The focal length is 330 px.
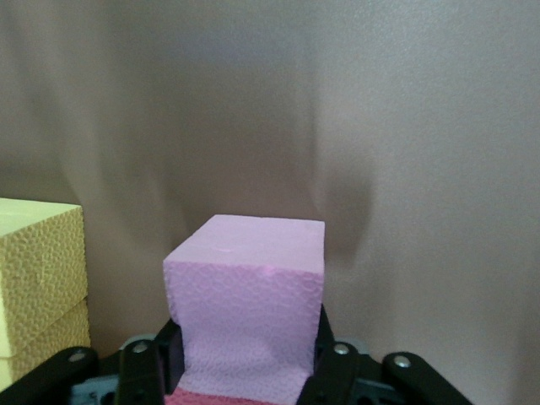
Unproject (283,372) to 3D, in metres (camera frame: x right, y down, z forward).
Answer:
(0.004, 0.064, 0.126)

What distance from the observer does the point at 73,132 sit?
0.18 meters

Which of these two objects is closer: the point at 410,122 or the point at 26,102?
the point at 410,122

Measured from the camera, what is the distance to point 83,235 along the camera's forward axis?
0.642 feet

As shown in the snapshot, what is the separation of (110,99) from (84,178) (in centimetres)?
4.8

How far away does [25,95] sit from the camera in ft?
0.59

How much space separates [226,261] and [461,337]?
0.468 ft

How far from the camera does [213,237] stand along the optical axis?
143 millimetres

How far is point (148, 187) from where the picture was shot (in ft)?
0.60

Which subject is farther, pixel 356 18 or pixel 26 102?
pixel 26 102

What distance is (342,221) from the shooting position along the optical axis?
172 mm

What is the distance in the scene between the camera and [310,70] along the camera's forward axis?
0.517ft

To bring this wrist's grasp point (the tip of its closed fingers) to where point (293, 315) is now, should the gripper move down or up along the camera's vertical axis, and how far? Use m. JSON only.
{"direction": "up", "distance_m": 0.023}

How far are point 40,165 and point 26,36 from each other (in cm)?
6.9

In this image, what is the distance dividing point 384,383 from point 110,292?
16.9 cm

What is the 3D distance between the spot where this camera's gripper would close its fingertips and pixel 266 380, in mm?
38

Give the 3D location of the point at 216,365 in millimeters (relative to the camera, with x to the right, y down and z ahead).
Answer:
(-22, 63, 128)

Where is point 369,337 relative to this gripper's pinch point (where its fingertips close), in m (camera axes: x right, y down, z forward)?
(0.065, 0.012, 0.020)

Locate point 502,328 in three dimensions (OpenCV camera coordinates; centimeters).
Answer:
(12.2, 6.5, 17.2)

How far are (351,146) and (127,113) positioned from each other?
0.12 meters

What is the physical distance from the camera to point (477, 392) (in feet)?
0.60

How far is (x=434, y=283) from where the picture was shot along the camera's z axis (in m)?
0.17

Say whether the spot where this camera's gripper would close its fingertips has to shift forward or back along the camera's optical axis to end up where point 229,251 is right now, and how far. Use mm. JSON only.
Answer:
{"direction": "back", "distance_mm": 37}

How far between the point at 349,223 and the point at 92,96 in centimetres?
15.4
